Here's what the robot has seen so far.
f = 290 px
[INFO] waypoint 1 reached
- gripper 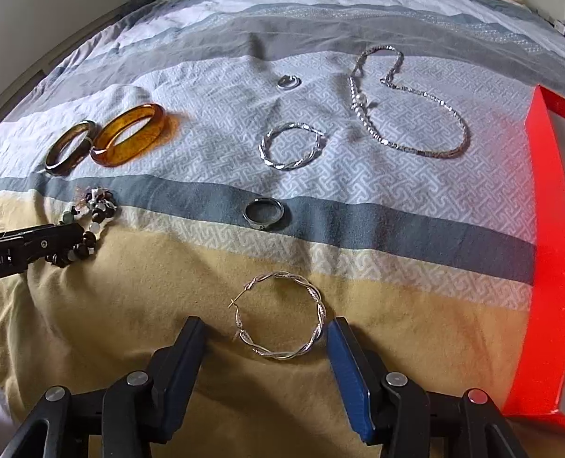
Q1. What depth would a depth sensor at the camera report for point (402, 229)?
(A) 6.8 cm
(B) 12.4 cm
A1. B

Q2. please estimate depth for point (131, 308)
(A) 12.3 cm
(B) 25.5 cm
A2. A

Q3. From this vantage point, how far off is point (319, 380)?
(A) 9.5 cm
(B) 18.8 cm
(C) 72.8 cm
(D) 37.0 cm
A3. A

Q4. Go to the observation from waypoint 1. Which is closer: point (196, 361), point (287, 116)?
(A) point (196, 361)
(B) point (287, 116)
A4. A

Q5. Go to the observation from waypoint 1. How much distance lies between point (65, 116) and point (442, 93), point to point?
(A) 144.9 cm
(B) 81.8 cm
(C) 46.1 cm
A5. C

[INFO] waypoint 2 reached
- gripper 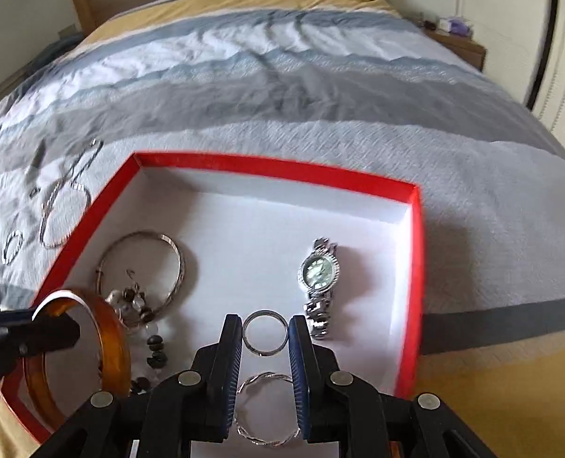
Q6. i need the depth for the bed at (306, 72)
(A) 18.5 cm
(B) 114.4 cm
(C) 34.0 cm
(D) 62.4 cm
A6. C

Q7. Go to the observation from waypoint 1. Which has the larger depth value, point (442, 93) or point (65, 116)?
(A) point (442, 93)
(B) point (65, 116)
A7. B

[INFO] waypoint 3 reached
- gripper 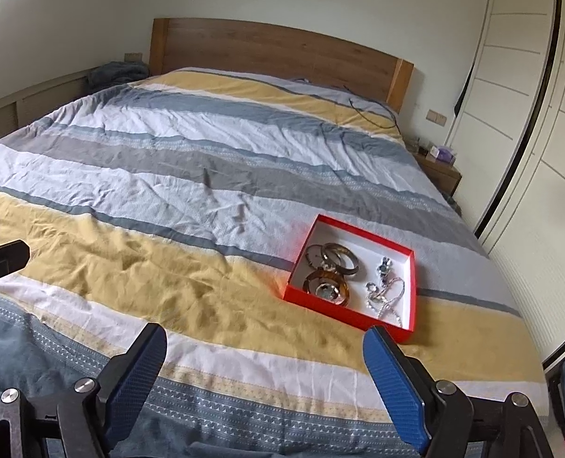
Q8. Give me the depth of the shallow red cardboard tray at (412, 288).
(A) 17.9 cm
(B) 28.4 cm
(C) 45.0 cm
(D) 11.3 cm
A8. C

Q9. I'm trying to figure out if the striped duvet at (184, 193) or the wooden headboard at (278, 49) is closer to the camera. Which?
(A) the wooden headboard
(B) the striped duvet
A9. B

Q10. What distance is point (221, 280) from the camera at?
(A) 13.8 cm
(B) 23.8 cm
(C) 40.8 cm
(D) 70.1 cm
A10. C

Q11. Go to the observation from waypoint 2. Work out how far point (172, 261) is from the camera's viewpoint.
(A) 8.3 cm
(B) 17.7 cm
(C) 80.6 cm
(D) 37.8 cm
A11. B

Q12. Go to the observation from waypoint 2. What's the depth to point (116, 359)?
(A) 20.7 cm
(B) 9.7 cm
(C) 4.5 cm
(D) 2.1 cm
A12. B

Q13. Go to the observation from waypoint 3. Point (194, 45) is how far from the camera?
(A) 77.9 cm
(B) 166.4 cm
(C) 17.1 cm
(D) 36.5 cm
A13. B

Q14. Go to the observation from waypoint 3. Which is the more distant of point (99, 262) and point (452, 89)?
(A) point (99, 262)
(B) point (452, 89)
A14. B

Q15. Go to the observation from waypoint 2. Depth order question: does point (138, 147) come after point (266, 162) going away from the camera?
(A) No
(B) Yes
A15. B

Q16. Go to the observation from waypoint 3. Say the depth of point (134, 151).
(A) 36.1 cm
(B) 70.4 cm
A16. B

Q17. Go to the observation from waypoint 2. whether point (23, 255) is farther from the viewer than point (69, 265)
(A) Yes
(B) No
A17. A

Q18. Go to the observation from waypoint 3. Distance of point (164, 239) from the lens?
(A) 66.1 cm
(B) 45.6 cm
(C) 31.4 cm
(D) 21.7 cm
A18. B

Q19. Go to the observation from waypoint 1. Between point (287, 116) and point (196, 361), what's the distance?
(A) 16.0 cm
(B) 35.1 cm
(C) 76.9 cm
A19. A

